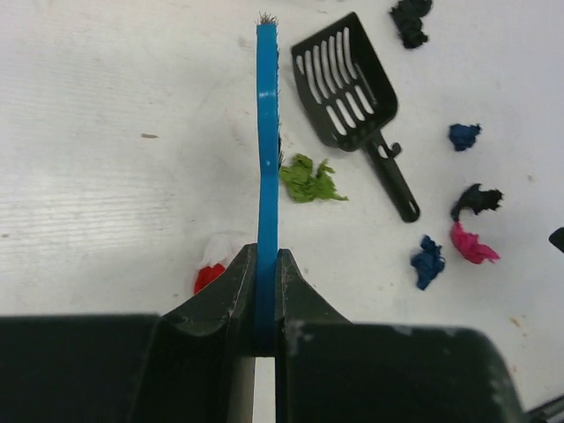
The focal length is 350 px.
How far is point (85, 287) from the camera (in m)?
0.256
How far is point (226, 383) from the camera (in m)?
0.061
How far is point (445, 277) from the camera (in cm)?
41.5
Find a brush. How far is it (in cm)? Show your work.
Pixel: (266, 133)
Edges: (263, 355), (269, 22)
Span in pixels = √((269 - 263)² + (355 - 22)²) = 333 px
Real span ≈ 12.6 cm
Depth = focal length × real span / span in pixels = 350 × 12.6 / 333 = 13.2 cm
